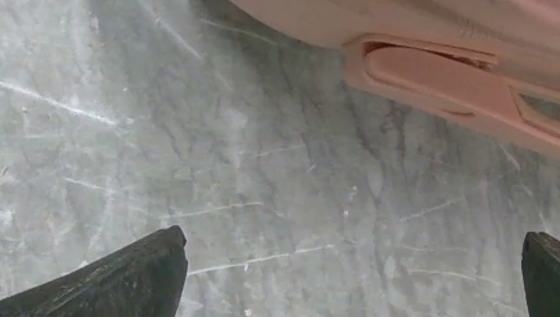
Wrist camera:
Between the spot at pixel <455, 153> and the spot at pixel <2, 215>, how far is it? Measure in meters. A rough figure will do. 0.18 m
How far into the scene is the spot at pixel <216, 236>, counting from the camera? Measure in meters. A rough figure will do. 0.23 m
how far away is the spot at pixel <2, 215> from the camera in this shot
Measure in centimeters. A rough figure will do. 21 cm
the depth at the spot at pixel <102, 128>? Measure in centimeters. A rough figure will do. 22 cm
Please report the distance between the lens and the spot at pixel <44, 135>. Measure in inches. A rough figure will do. 9 in
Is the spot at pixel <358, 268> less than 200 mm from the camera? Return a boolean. false
